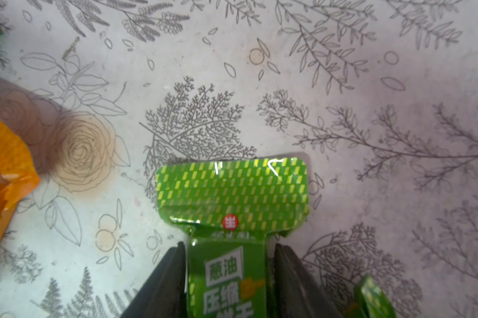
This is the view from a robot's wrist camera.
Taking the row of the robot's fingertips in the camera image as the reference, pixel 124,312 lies below it.
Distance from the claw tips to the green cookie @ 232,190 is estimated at 3 cm.
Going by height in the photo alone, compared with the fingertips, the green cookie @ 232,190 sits higher.
